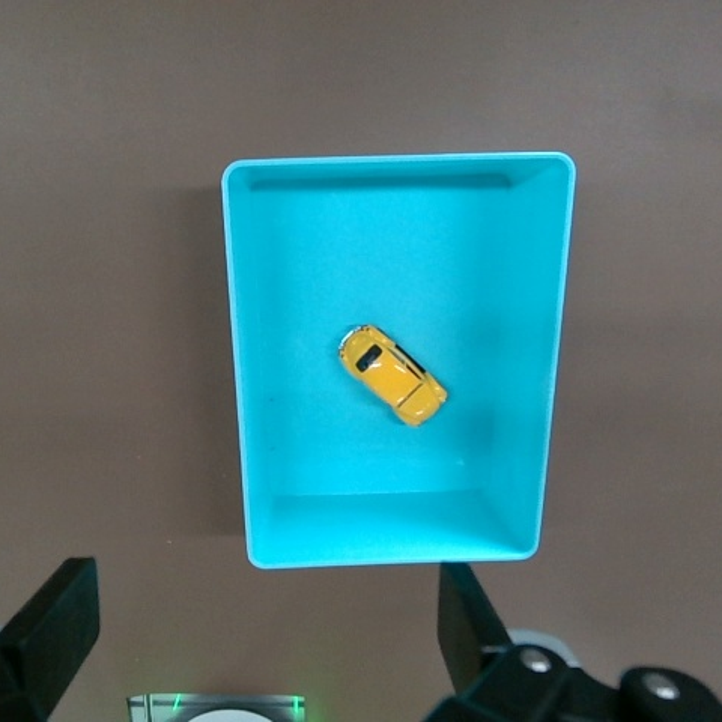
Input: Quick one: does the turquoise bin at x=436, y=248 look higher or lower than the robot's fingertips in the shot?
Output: higher
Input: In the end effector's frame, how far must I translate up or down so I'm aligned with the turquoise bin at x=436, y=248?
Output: up 11.9 cm
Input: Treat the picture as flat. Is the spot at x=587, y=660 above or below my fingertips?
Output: below
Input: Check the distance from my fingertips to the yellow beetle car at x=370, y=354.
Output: 34.7 cm
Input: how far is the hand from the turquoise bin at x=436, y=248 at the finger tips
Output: 39.5 cm
